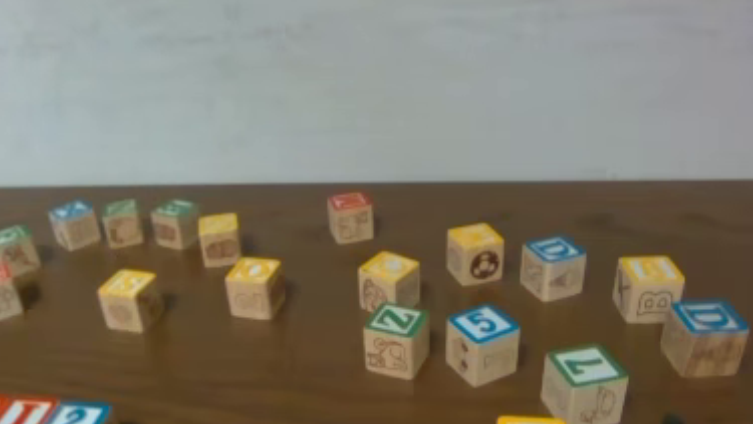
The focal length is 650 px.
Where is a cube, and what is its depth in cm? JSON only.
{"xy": [484, 332], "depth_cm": 35.8}
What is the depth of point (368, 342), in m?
0.377
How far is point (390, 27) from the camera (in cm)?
55.4
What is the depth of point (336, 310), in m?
0.445
